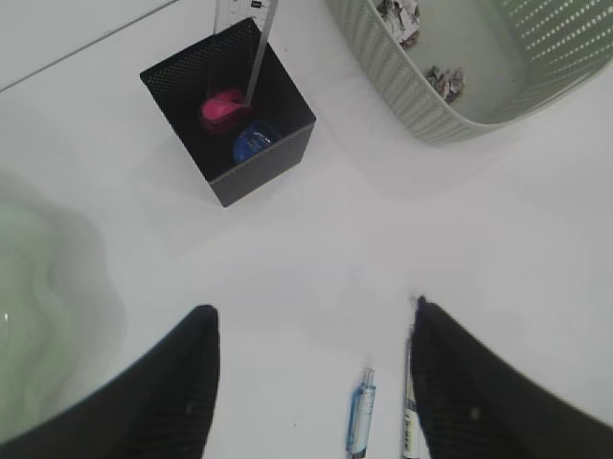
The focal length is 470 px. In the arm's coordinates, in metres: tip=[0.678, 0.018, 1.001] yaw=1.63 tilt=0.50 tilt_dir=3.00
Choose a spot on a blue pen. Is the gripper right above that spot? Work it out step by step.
Blue pen: at (362, 401)
Spot straight below the gripper: (276, 292)
Error right in the image ~ 0.064 m
Error up in the image ~ -0.080 m
Image right, in the arm's axes = (cos(yaw), sin(yaw)) = (cos(1.63), sin(1.63)) = (-0.059, 0.998)
Image up, in the arm's axes = (-sin(yaw), cos(yaw)) = (-0.998, -0.059)
Move = error right * image right + error up * image up = 0.064 * (-0.059, 0.998) + (-0.080) * (-0.998, -0.059) = (0.076, 0.069) m
New position = tip + move = (0.678, 0.018) + (0.076, 0.069) = (0.754, 0.087) m
Distance to move = sqrt(0.076**2 + 0.069**2) = 0.103 m
Lined up (within 0.02 m)? 0.103 >= 0.02, so no
